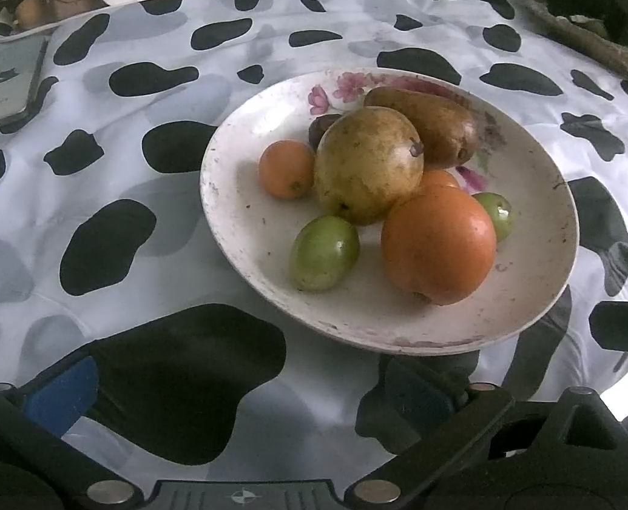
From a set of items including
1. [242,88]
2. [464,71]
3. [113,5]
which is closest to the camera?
[242,88]

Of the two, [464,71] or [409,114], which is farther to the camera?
[464,71]

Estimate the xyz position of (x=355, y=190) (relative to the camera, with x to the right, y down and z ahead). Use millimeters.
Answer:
(19, -29, 202)

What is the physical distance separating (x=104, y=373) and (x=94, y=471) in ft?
0.406

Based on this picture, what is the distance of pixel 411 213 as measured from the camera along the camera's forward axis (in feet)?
0.596

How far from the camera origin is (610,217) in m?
0.248

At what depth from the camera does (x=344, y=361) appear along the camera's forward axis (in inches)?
7.36

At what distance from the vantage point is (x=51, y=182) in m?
0.248

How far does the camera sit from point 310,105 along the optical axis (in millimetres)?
280

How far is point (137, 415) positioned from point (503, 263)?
0.623 feet

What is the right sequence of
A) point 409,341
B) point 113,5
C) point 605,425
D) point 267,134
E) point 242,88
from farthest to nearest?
point 113,5, point 242,88, point 267,134, point 409,341, point 605,425

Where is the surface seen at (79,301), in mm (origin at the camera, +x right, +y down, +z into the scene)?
(-111, 22, 195)

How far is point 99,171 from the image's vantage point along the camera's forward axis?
0.810 ft

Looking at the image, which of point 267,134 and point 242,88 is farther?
point 242,88

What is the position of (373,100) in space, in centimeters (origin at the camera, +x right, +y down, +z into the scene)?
(3.8, -9.3, 26.2)

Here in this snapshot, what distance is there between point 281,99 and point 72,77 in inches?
7.62

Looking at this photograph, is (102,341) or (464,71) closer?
(102,341)

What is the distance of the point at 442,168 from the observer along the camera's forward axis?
0.252 meters

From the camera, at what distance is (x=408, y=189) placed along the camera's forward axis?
204 mm

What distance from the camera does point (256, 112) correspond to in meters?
0.257

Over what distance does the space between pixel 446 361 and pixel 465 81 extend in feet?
0.805

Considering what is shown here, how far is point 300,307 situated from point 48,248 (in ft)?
0.468

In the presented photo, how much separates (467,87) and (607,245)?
16.9 centimetres
